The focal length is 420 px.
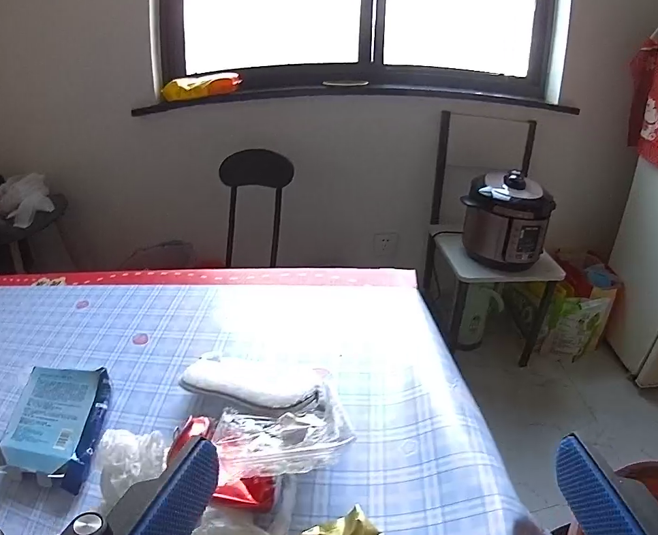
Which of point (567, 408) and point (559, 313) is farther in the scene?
point (559, 313)

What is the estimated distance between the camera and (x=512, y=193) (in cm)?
113.8

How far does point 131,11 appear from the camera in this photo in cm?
108.5

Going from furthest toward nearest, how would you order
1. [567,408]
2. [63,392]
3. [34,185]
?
[567,408]
[34,185]
[63,392]

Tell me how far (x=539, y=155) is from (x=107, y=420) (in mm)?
1575

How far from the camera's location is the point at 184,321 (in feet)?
1.93

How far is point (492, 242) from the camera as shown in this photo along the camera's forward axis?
1.20 meters

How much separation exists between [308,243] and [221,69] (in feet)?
2.40

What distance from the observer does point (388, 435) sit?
0.40 m

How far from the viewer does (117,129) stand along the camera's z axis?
1279mm

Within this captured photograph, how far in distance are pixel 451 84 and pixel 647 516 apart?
5.219ft

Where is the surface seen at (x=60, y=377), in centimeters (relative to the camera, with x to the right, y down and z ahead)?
(-35.0, 12.6, 44.5)

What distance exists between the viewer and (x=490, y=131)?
137.9 cm

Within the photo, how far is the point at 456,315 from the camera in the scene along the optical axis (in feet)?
4.39

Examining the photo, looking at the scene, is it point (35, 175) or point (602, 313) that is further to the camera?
point (602, 313)

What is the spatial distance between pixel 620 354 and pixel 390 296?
1379mm

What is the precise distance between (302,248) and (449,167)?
24.37 inches

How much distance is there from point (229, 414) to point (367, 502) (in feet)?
0.50

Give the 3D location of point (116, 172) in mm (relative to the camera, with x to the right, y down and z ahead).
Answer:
(-773, -358, 1353)

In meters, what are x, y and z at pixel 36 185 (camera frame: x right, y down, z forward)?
(-1.004, -0.306, 1.158)

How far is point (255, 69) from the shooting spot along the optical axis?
1342 millimetres

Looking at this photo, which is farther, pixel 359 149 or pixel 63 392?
pixel 359 149

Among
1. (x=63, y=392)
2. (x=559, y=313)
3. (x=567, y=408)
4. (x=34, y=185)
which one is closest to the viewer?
(x=63, y=392)
